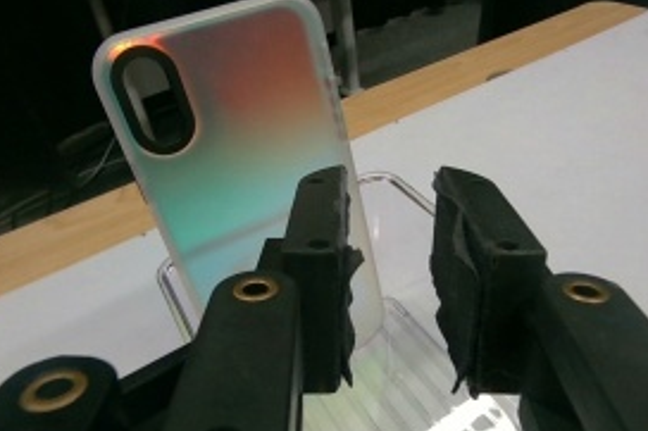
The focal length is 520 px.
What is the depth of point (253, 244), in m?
0.19
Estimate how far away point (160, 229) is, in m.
0.17
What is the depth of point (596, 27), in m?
0.55
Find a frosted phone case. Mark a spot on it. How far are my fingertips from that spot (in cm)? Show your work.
Where the fingertips would meet: pixel (403, 243), depth ≈ 11.2 cm
Frosted phone case: pixel (239, 53), depth ≈ 16.2 cm
Ahead = object depth − fingertip depth = 16.2 − 11.2 = 5.0 cm
Right of the fingertips ≈ -4.7 cm
Down from the fingertips ≈ -5.9 cm
Straight-line distance = √(ahead² + right² + down²) = √(5.0² + (-4.7)² + (-5.9)²) = 9.0 cm
